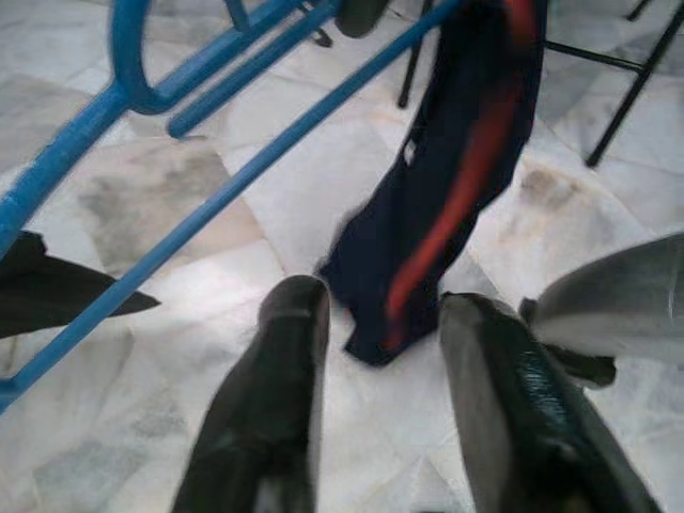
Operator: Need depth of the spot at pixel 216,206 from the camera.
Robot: 15.1cm.
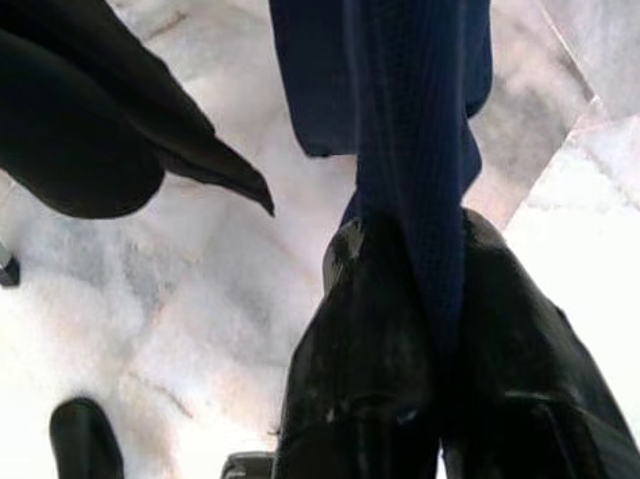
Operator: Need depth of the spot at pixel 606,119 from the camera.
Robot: 68.0cm.
